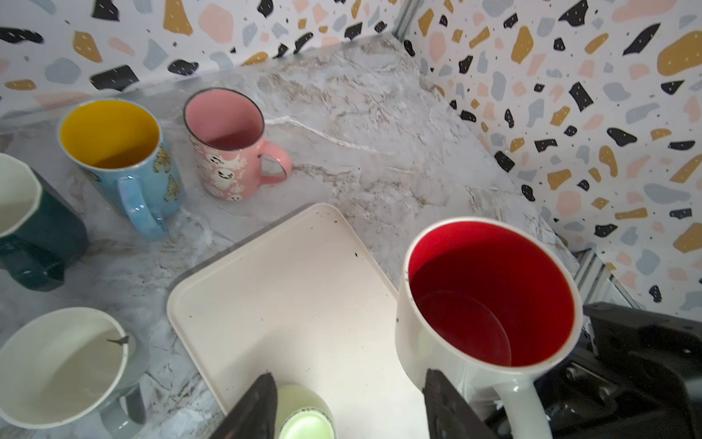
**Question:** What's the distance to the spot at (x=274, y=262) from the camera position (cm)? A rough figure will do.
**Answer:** 38 cm.

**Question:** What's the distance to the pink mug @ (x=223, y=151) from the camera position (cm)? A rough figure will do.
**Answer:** 31 cm.

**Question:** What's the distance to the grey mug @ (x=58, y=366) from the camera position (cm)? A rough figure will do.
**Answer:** 25 cm.

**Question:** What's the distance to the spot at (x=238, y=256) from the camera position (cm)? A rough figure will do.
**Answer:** 37 cm.

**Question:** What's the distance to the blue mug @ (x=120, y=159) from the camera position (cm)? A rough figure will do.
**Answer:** 33 cm.

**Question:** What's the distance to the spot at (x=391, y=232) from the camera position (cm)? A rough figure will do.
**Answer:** 48 cm.

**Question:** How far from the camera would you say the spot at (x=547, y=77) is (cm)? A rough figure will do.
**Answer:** 60 cm.

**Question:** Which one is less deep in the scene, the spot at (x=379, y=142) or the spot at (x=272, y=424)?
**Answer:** The spot at (x=272, y=424).

